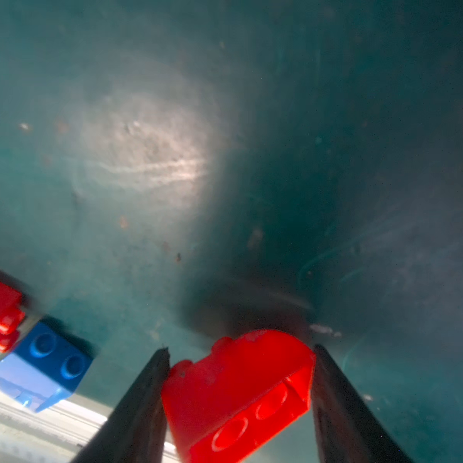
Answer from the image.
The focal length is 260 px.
The distance from the gripper fingertips to the tilted red lego seen at (234,396) is what in m?
0.015m.
